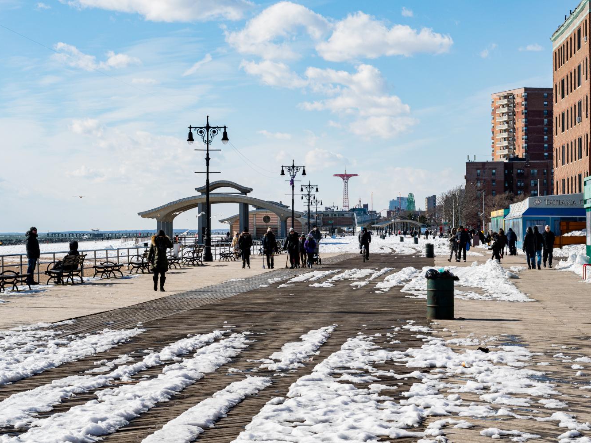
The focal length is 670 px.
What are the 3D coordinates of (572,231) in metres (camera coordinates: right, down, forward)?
(22.10, 0.78, 53.19)

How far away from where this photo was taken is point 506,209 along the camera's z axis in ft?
220

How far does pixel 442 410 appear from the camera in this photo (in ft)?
21.1

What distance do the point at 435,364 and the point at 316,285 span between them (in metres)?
13.0

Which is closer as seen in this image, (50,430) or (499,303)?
(50,430)

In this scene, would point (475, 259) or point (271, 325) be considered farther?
point (475, 259)

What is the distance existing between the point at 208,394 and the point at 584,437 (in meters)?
3.73

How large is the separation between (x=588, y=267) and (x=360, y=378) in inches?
729

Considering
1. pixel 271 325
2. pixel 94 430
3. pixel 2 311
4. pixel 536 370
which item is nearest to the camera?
pixel 94 430

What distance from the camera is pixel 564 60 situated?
6534cm

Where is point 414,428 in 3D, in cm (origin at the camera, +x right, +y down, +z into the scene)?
(106, 185, 597)

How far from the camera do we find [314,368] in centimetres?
851

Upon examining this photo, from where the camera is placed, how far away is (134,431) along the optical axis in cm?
590

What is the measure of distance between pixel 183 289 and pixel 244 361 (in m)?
11.7

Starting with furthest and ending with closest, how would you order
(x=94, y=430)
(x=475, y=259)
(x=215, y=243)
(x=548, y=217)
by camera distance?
1. (x=215, y=243)
2. (x=548, y=217)
3. (x=475, y=259)
4. (x=94, y=430)

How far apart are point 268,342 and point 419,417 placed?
4.65m

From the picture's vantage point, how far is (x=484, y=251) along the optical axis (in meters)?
50.1

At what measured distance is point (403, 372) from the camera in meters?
8.24

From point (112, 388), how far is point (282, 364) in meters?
2.28

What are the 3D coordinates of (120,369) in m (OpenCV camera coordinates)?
(-2.19, 1.84, 8.36)

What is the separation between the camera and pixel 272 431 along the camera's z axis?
19.0ft

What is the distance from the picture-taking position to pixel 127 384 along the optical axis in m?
7.65

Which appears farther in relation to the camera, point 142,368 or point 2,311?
point 2,311
